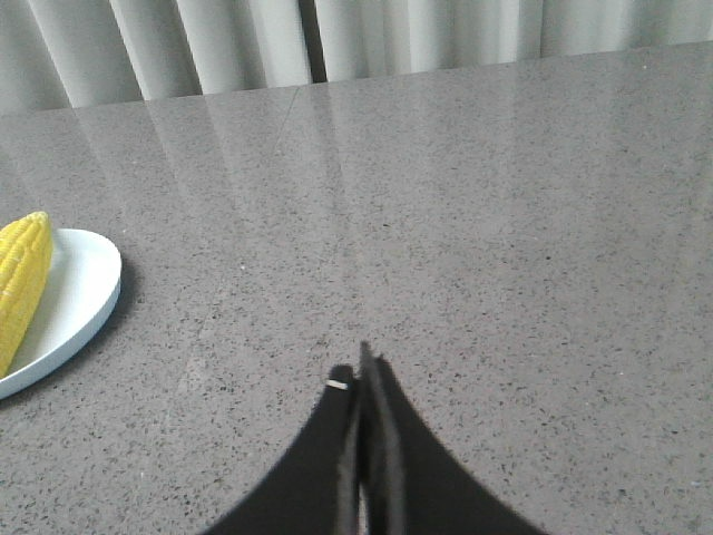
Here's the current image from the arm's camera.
how far away is the plate at (81,302) from the camera in this shot
A: 40.0 centimetres B: 74.2 centimetres
A
What distance separates the point at (697,98) from the camera?
A: 7.7 centimetres B: 55.3 centimetres C: 28.6 centimetres D: 14.8 centimetres
B
which is nearer, the point at (344,341) or the point at (304,198)
A: the point at (304,198) B: the point at (344,341)
B
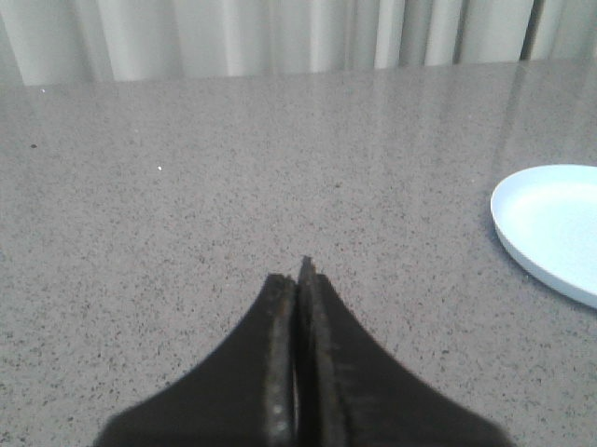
how far away is the plate at (550,228) from the camera in this shot
A: 38.6 centimetres B: 24.5 centimetres
A
What distance separates the point at (94,410) from the camera?
A: 37.9 centimetres B: 80.8 centimetres C: 55.3 centimetres D: 26.0 centimetres
D
which is nearer, the point at (387,425) or the point at (575,333)
A: the point at (387,425) B: the point at (575,333)
A
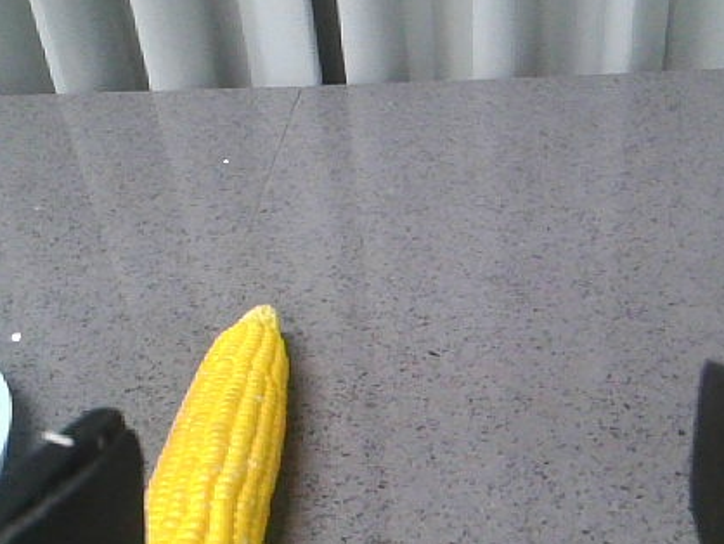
how far away is the corn at (215,484) from the camera in this shot
A: 20.0 centimetres B: 32.5 centimetres
B
What distance separates the point at (478,122) from the camera?
A: 22.2 centimetres B: 66.2 centimetres C: 12.9 centimetres D: 38.4 centimetres
B
which is nearer, the point at (111,432) or the point at (454,236)
A: the point at (454,236) B: the point at (111,432)
B
